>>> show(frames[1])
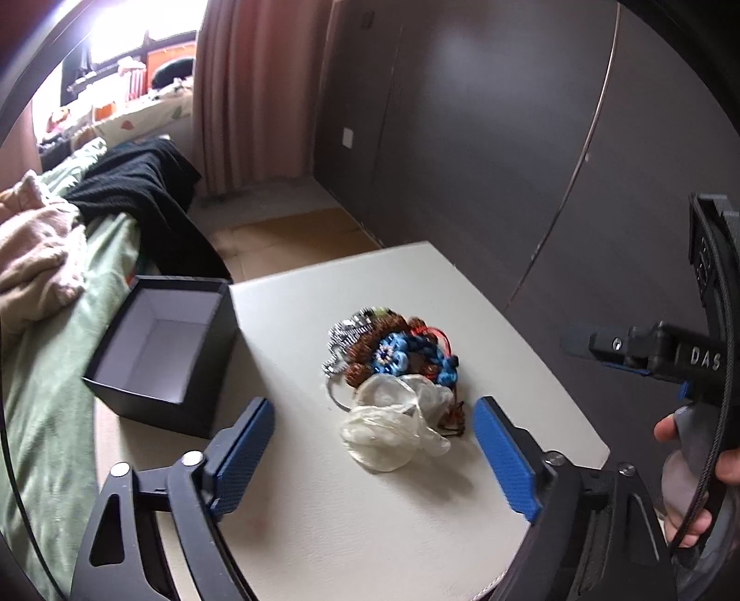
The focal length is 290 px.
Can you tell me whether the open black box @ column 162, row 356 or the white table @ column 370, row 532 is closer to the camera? The white table
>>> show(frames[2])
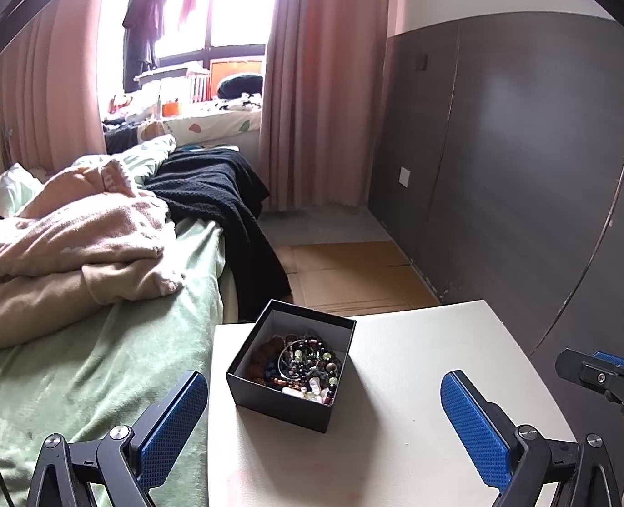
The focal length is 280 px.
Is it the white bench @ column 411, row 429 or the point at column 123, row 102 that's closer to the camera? The white bench @ column 411, row 429
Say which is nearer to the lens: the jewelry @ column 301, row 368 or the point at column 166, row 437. The point at column 166, row 437
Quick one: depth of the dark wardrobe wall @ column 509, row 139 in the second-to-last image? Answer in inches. Around 20.3 inches
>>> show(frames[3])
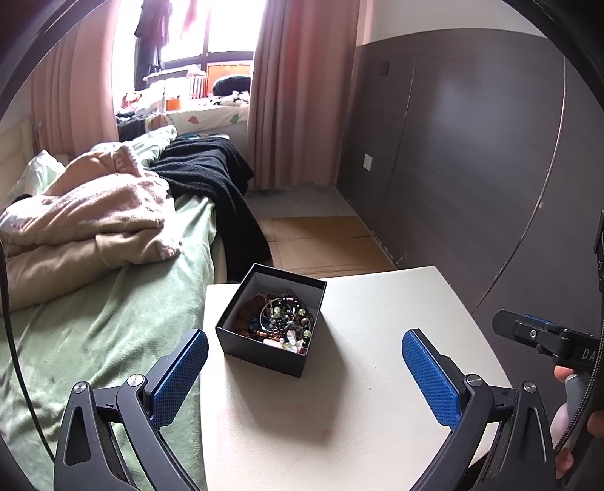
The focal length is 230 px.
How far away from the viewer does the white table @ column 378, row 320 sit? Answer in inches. Around 13.1 inches
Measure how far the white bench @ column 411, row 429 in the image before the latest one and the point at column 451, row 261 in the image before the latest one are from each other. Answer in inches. Around 35.5 inches
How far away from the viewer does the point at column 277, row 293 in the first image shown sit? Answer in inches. Around 11.4 inches
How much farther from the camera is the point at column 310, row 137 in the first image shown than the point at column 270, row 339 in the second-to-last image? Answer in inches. 39.7 inches
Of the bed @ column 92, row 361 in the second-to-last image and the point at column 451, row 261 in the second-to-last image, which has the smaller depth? The bed @ column 92, row 361 in the second-to-last image
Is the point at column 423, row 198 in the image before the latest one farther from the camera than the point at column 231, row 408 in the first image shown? Yes
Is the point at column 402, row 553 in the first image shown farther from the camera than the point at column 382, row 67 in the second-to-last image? No
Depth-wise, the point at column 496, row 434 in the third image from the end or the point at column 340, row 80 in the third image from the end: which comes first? The point at column 496, row 434 in the third image from the end
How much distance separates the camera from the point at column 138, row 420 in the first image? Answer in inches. Around 6.5 inches
